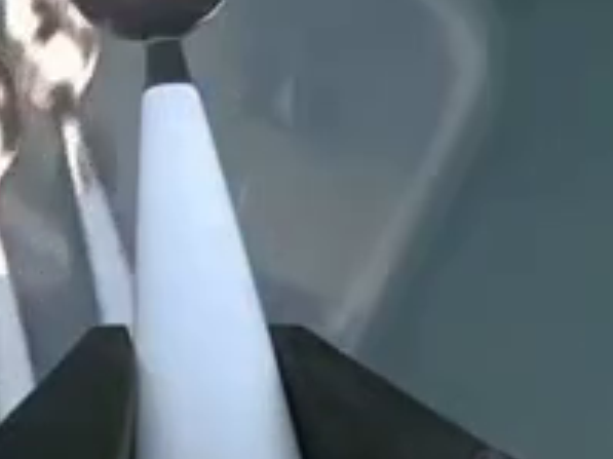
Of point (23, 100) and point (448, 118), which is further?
point (448, 118)

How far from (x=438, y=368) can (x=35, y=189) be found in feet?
0.38

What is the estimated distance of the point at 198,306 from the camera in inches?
3.95

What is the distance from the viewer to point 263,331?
10.1 cm

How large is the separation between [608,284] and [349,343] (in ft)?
0.27

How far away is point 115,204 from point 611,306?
12.7cm

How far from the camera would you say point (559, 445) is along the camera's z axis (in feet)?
0.69

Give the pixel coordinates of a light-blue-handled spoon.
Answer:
[155,97]

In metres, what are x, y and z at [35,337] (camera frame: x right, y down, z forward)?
(-0.074, 0.030, 0.265)

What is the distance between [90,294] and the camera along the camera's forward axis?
0.27m

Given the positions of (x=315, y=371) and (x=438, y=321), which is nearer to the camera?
(x=315, y=371)

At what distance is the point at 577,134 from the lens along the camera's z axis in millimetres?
262

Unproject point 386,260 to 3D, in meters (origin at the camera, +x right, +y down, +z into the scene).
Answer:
(0.021, 0.009, 0.292)

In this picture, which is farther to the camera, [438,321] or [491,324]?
[438,321]

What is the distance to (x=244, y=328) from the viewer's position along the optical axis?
3.90 inches

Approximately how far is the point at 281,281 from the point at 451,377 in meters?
0.06

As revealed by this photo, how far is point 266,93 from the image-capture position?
291 millimetres

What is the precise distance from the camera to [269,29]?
29.4 centimetres
